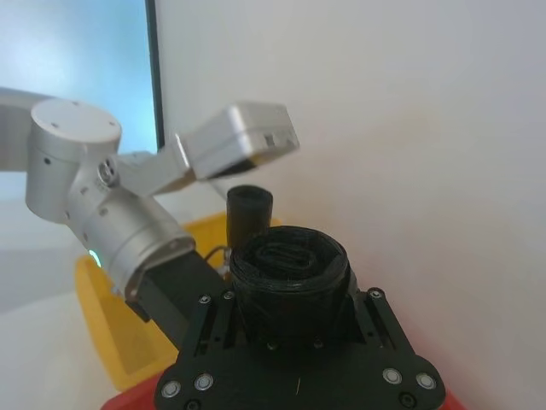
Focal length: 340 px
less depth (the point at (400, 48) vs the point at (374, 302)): The point at (374, 302)
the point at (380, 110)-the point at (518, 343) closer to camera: The point at (518, 343)
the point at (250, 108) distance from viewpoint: 14.3 centimetres
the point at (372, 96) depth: 32.6 centimetres
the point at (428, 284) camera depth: 32.2 centimetres
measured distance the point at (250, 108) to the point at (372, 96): 22.1 centimetres
